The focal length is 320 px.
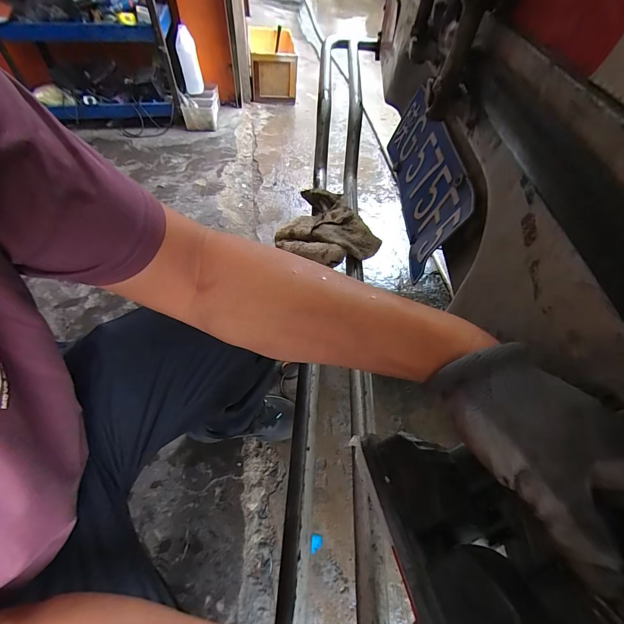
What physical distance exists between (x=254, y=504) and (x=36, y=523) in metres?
0.534

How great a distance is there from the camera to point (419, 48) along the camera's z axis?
1.517 feet

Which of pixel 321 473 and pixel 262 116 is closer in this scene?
pixel 321 473

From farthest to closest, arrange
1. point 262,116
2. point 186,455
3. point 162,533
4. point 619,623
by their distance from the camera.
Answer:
point 262,116 → point 186,455 → point 162,533 → point 619,623

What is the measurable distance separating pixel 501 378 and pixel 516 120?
8.58 inches

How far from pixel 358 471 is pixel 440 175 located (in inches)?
17.61

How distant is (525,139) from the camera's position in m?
0.246

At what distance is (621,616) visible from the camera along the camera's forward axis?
0.506 feet

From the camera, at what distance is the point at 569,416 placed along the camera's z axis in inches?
6.41

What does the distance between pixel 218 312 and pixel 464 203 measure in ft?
1.168

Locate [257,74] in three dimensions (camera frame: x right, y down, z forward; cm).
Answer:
(-33.5, -145.4, 193.7)

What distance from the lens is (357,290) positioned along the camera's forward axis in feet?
0.783

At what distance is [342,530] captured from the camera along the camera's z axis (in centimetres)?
69.5

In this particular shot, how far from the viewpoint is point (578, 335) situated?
0.632ft

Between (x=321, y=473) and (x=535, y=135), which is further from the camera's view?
(x=321, y=473)

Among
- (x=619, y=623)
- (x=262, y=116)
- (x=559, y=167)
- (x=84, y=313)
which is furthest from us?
(x=262, y=116)

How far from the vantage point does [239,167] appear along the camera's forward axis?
1549 mm

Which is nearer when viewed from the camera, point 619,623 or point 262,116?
point 619,623

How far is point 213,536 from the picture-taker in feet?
2.134

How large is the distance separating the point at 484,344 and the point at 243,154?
1.738m

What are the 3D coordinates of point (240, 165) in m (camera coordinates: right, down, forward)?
(-0.350, -0.719, 1.554)

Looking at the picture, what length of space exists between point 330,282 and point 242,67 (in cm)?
219.3

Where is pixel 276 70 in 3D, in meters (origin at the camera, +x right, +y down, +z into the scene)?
(-0.218, -1.487, 1.946)
